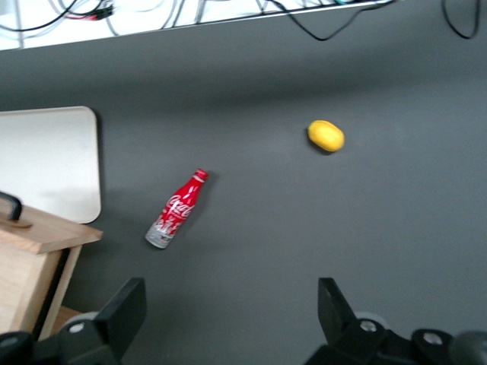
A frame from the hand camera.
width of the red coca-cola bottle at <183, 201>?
Roughly 52 mm.
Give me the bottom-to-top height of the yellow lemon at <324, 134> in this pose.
Its top is 39 mm up.
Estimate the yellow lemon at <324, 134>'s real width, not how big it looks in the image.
Looks like 57 mm.
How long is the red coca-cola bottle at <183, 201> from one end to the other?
I'd guess 193 mm.
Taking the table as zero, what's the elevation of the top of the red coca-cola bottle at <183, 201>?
Its top is 52 mm up.
